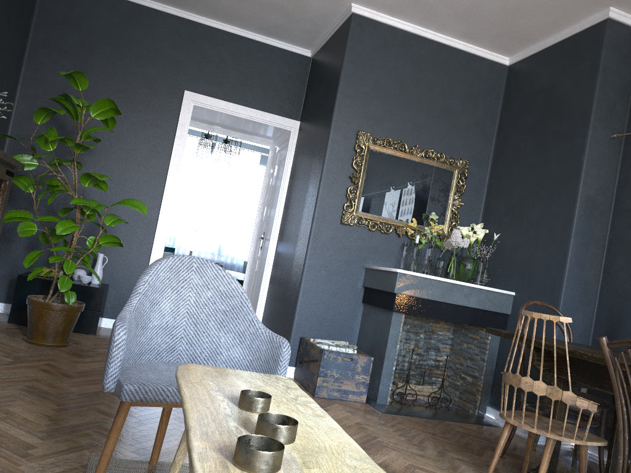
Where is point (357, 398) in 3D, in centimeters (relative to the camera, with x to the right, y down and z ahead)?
(29, 107, 380)

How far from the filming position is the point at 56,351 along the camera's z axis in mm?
3619

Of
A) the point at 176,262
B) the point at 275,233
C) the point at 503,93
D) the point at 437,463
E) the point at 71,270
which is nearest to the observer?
the point at 176,262

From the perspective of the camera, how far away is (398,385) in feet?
13.7

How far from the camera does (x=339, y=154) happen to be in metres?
4.37

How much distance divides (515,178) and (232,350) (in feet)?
10.3

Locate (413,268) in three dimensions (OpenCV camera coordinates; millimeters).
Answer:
(776, 188, 4341)

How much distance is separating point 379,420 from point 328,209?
1.70 m

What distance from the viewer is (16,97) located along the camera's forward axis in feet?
15.4

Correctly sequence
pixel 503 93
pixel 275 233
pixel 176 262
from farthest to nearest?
pixel 275 233
pixel 503 93
pixel 176 262

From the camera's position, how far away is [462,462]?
2.88 m

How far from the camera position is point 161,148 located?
5.07 metres

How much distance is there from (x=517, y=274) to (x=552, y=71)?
1609 millimetres

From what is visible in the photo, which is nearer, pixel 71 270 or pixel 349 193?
pixel 71 270

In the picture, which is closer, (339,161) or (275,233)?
(339,161)

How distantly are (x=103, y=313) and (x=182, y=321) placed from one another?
3098 millimetres

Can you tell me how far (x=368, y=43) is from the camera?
14.6 feet

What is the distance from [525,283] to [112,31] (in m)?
4.14

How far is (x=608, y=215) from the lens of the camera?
3793 millimetres

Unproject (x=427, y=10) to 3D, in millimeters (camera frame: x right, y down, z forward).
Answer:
(868, -1826, 4242)

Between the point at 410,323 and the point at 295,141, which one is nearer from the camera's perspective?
the point at 410,323

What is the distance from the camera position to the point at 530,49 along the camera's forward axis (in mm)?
4523

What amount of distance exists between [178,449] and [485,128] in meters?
4.20
